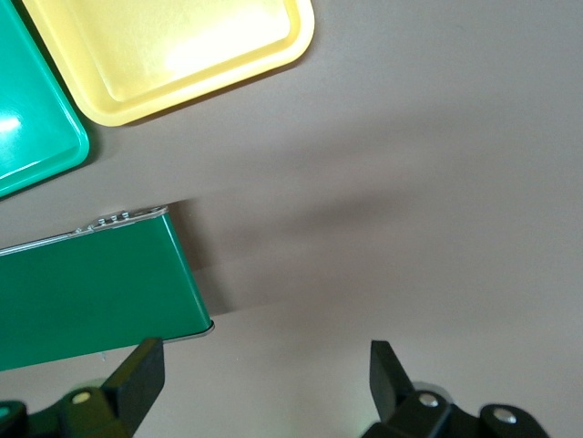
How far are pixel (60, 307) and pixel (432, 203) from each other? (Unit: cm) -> 46.3 cm
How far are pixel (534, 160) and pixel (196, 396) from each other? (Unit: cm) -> 57.3 cm
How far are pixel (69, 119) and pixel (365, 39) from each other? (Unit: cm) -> 33.1 cm
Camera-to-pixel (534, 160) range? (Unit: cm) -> 40.1 cm
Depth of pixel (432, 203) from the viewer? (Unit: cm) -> 42.5 cm
